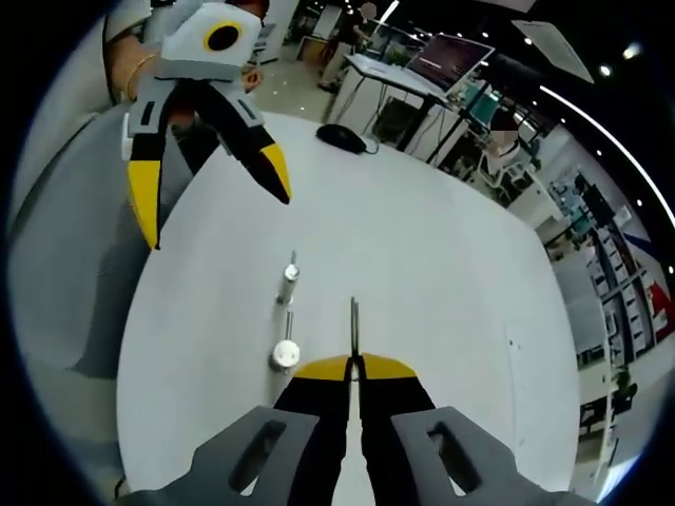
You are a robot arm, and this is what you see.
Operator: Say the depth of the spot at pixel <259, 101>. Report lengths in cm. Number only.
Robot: 191.3
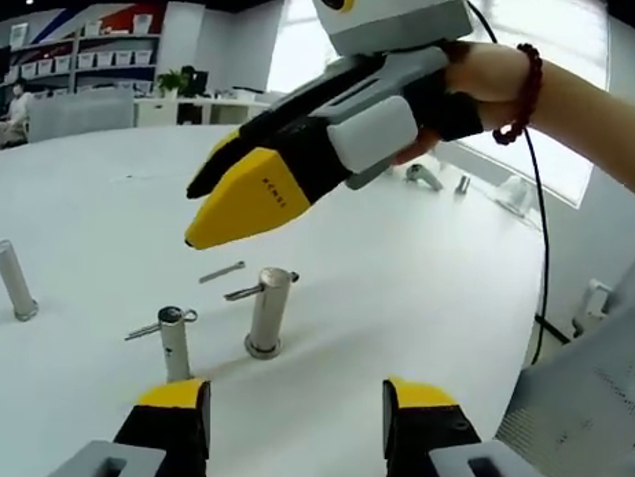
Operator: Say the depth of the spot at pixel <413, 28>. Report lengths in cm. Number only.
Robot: 9.7
